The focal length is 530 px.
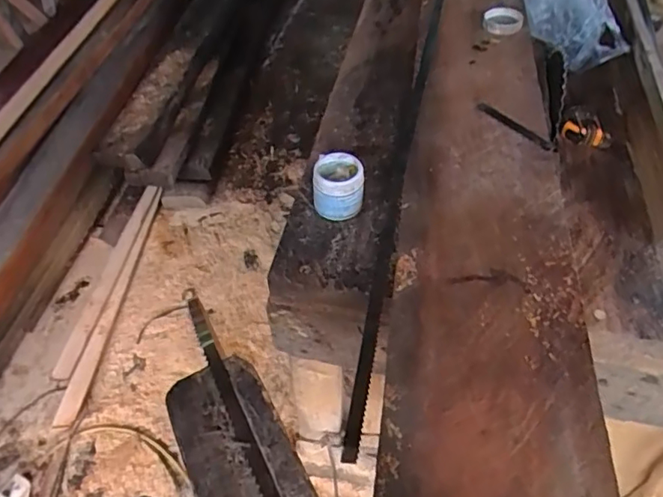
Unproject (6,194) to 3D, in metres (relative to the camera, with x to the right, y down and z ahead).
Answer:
(-0.933, -0.154, 1.524)

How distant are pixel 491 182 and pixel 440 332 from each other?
0.258m

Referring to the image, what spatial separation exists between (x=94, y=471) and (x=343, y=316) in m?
0.956

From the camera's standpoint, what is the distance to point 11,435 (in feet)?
4.485

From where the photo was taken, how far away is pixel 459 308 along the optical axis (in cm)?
58.0

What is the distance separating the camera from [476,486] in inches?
17.95

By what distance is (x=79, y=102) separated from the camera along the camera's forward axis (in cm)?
183.0

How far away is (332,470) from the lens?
1.214m

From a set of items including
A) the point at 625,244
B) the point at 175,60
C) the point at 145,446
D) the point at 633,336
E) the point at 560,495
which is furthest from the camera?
the point at 175,60

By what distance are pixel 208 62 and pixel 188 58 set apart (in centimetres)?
8.9

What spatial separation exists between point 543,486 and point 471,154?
0.454 metres

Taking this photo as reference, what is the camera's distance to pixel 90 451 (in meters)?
1.345

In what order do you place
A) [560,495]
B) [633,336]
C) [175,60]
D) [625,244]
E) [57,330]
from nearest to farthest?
[560,495]
[633,336]
[625,244]
[57,330]
[175,60]

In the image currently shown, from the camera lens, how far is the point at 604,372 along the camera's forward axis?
70.0cm

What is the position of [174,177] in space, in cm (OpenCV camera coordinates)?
(-52.2, -23.7, 176.2)

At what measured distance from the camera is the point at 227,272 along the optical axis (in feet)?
5.524

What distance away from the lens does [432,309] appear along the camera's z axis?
581 mm

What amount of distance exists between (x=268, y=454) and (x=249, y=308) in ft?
4.296

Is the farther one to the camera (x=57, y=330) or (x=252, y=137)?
(x=252, y=137)

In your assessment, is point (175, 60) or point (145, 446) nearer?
point (145, 446)

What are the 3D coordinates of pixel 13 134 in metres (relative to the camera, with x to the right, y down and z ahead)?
(-0.926, -0.333, 1.550)

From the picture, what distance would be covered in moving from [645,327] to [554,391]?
0.212 meters
